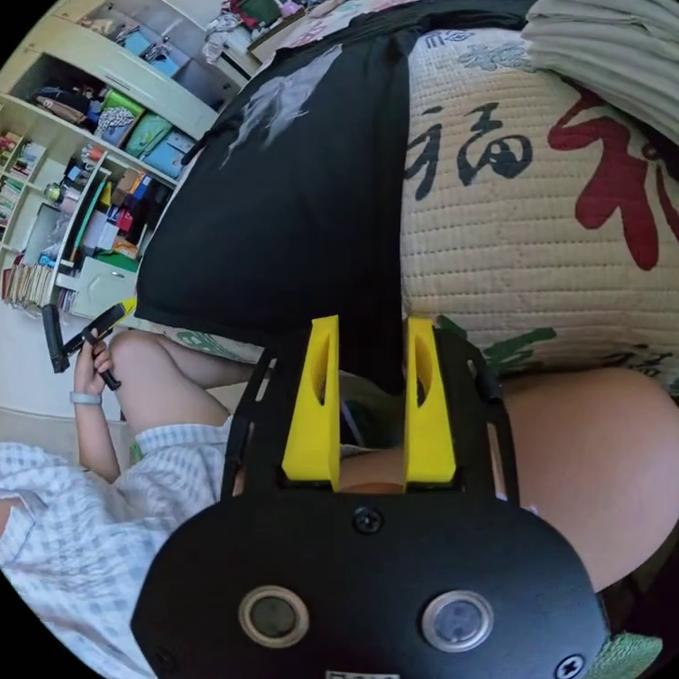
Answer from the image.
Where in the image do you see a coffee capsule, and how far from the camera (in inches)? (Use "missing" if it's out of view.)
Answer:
missing
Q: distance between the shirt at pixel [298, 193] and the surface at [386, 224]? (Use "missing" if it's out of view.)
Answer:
About 4.0 in
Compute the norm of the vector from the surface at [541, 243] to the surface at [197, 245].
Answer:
About 14.2 in
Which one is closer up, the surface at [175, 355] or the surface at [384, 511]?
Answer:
The surface at [384, 511]
